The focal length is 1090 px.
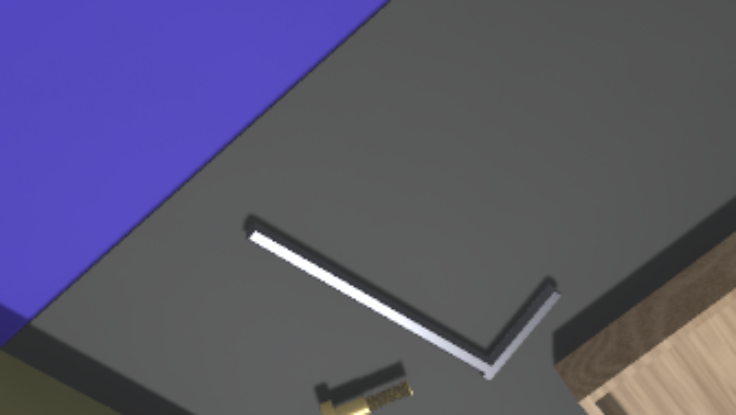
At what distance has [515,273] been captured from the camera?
0.281 meters

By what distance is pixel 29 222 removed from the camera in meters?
0.248

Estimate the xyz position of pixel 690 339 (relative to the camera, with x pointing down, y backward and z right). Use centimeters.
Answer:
(3.6, -29.8, 8.7)

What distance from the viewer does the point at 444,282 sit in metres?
0.277

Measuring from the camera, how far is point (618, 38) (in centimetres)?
26.0

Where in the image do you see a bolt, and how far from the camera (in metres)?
(359, 407), 0.279 metres

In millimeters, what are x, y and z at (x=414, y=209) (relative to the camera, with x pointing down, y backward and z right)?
(1, -267, 11)

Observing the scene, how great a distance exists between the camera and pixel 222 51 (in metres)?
0.242

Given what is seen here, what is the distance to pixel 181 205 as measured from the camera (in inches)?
9.96

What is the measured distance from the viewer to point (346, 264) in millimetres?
269

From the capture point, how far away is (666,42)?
0.264m

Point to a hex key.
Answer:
(403,315)
